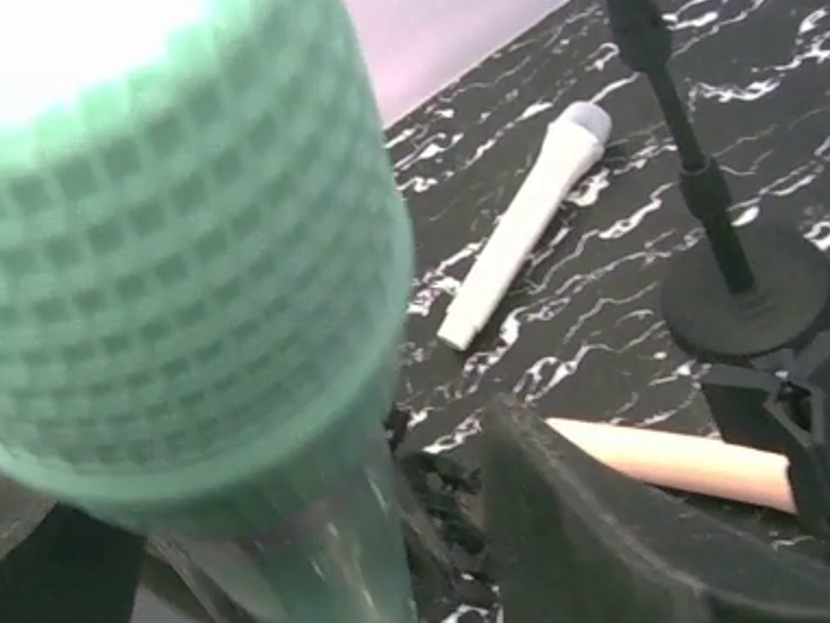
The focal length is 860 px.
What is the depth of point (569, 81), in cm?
79.8
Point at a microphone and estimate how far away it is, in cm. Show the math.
Location: (574, 144)
Opposite edges: (459, 349), (595, 105)
Apparent size = √((595 - 459)² + (349 - 105)²) = 279 px
Real size ≈ 23.1 cm
Distance = focal length × real size / apparent size = 860 × 23.1 / 279 = 71.2 cm
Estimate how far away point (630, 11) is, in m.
0.384
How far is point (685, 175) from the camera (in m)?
0.487
